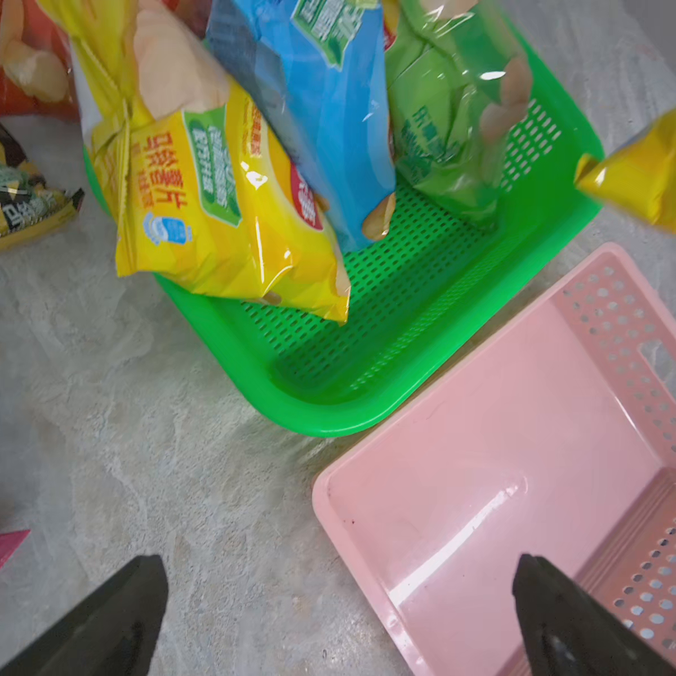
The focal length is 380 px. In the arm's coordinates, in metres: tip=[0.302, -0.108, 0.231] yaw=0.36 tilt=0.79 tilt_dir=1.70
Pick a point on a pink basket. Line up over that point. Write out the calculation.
Pink basket: at (550, 454)
Going straight down, the gripper lands at: (280, 503)
Gap right in the picture ≈ 0.251 m
Gap up in the picture ≈ 0.037 m
Picture right, in the arm's axes = (cos(yaw), sin(yaw)) = (cos(0.36), sin(0.36)) = (0.936, 0.352)
Picture up, in the arm's axes = (-sin(yaw), cos(yaw)) = (-0.352, 0.936)
Move = gap right × picture right + gap up × picture up = 0.251 × (0.936, 0.352) + 0.037 × (-0.352, 0.936) = (0.222, 0.123) m
Target = tip + move = (0.302, -0.108) + (0.222, 0.123) = (0.524, 0.015) m
Distance to move = √(0.222² + 0.123²) = 0.254 m
Already lined up (within 0.02 m)? 0.254 ≥ 0.02, so no
